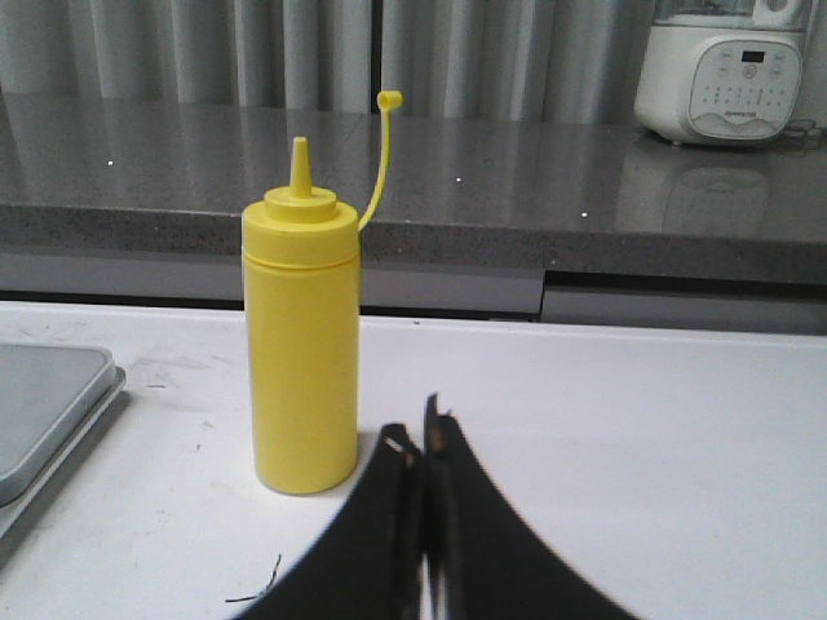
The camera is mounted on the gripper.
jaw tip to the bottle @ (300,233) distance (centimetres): 21.4
